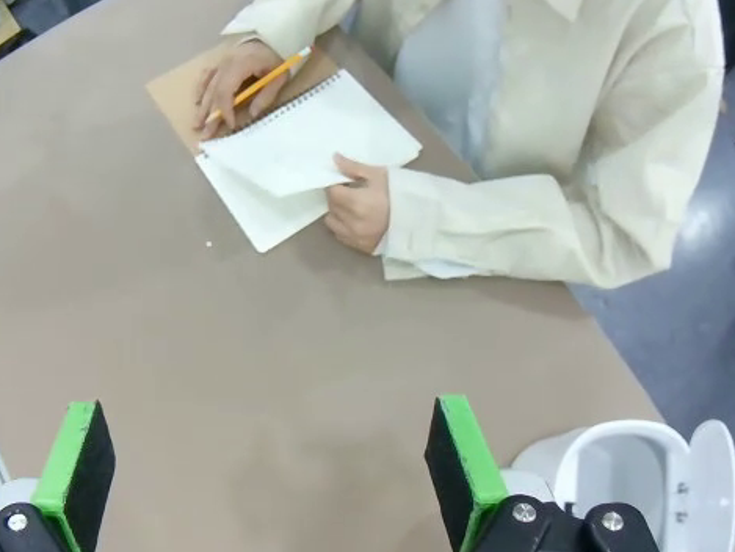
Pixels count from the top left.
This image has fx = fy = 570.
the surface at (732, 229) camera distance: 1.650 metres
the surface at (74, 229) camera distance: 0.569 metres
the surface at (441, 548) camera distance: 0.481 metres
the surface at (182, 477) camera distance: 0.489 metres
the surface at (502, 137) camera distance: 0.602 metres
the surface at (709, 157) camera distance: 1.744 metres
